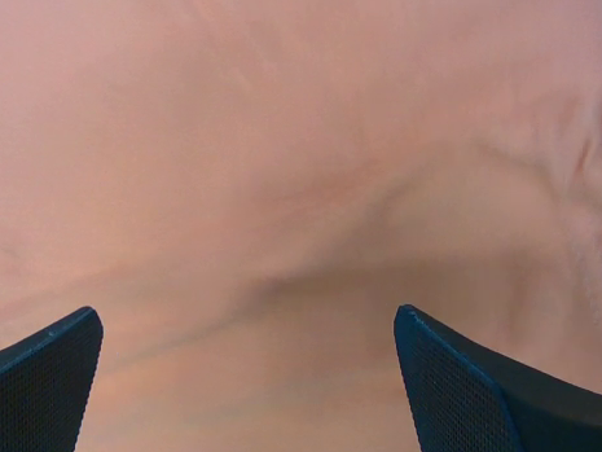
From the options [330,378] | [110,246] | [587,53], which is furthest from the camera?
[110,246]

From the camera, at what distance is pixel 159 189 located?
222 mm

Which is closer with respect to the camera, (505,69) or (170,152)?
(505,69)

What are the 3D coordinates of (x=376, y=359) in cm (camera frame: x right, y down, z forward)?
(3.0, 5.4, 20.5)

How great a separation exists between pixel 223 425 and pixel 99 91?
162 mm

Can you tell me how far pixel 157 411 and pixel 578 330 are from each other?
185 mm

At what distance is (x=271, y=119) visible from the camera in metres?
0.203

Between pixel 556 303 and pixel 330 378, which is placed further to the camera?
pixel 330 378

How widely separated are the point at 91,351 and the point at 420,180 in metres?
0.126

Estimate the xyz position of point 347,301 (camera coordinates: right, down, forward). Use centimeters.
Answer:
(1.8, 3.0, 20.5)

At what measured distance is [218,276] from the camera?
22.0 cm

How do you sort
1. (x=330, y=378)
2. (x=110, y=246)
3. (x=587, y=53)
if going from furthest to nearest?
(x=110, y=246) > (x=330, y=378) > (x=587, y=53)

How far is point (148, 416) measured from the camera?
24.2 cm

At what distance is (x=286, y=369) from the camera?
0.711 feet

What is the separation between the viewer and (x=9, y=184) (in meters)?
0.246

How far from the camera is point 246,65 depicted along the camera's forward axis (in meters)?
0.203

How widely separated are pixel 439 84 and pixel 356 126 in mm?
32

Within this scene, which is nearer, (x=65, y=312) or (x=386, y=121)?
(x=386, y=121)

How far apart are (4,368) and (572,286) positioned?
0.574 feet

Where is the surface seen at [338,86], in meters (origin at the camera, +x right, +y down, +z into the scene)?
(0.014, -0.052, 0.194)

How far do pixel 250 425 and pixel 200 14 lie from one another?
0.178 m

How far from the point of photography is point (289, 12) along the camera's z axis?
0.639 feet

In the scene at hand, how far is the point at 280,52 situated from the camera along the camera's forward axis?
0.649 feet
